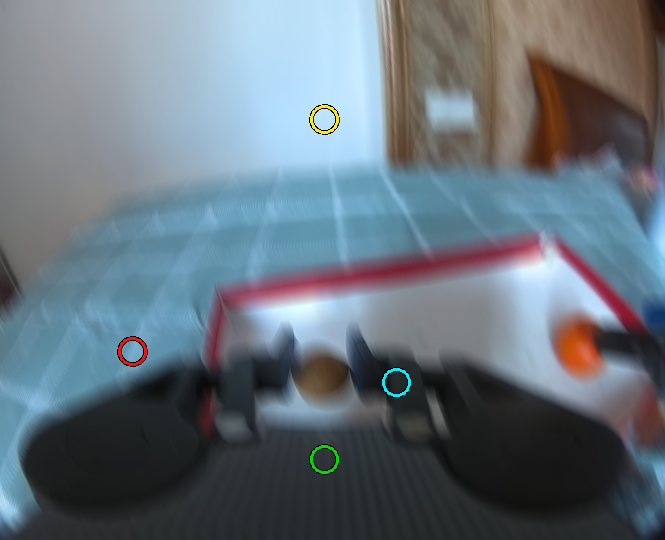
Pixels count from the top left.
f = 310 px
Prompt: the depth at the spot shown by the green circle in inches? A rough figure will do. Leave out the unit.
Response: 2

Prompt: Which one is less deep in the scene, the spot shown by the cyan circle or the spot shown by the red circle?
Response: spot shown by the cyan circle

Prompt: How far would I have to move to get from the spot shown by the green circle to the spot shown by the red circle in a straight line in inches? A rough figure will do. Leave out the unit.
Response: 9

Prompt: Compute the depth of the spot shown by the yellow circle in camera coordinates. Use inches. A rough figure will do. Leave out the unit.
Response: 29

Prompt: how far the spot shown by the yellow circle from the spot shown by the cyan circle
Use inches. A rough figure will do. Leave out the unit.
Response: 30

